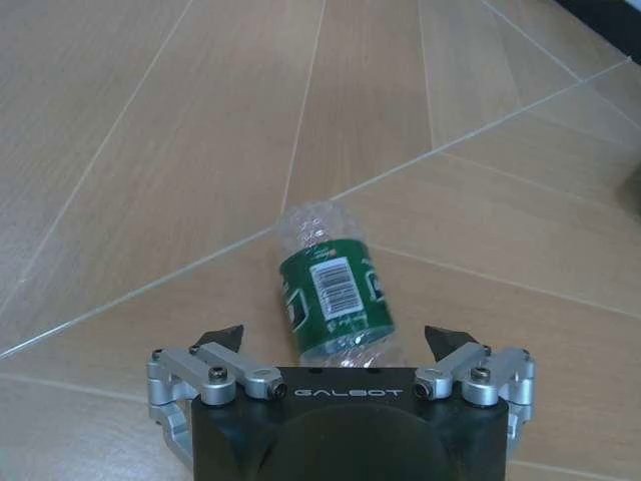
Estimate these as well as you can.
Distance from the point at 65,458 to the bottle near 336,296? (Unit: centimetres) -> 15.9 centimetres.
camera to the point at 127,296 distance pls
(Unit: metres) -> 0.243 metres.
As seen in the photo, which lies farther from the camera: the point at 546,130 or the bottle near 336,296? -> The point at 546,130.
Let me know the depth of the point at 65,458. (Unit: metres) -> 0.195 metres.
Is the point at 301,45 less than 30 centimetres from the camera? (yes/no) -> No.
